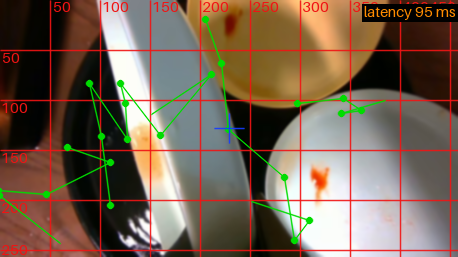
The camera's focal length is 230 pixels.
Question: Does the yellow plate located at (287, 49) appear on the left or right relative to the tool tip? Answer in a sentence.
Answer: The yellow plate located at (287, 49) is positioned to the gripper's right.

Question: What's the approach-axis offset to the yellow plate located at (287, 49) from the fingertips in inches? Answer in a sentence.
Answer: Projected onto the approach axis, the distance from the fingertips to the yellow plate located at (287, 49) comes to 7.2in.

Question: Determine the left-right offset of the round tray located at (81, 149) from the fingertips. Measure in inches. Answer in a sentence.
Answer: The arm's lateral step to align the jaws with the round tray located at (81, 149) is 6.4in to the left.

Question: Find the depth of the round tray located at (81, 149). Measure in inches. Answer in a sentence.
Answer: As far as I can tell, the round tray located at (81, 149) is 10.1in from the camera.

